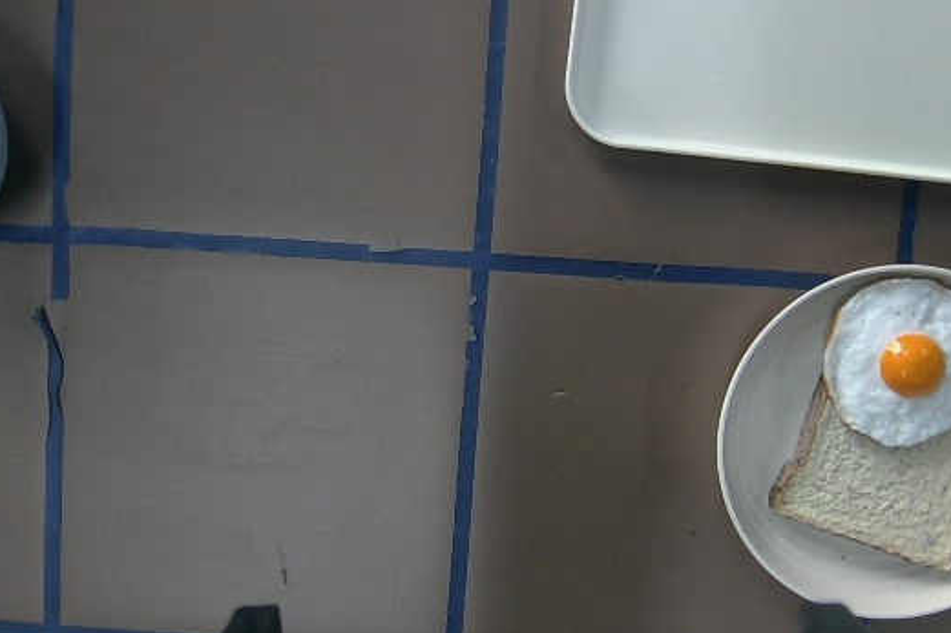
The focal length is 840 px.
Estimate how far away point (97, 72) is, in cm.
47.2
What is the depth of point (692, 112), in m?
0.471
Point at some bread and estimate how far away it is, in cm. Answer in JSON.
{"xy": [897, 500], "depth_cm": 47.2}
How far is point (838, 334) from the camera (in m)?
0.458
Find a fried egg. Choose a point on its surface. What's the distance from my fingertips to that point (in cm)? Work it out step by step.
Where the fingertips would meet: at (532, 625), depth ≈ 16.0 cm
Fried egg: at (909, 347), depth ≈ 45.1 cm
Ahead = object depth - fingertip depth = 45.1 - 16.0 = 29.1 cm
Right of the fingertips ≈ 22.3 cm
Down from the fingertips ≈ -4.2 cm
Straight-line distance = √(ahead² + right² + down²) = √(29.1² + 22.3² + (-4.2)²) = 36.9 cm
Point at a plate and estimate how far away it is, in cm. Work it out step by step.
Pixel: (824, 566)
Edges: (881, 267), (881, 617)
Span in the image = 617 - 267 = 350 px
True span ≈ 19.7 cm
Depth = focal length × true span / span in the image = 840 × 19.7 / 350 = 47.3 cm
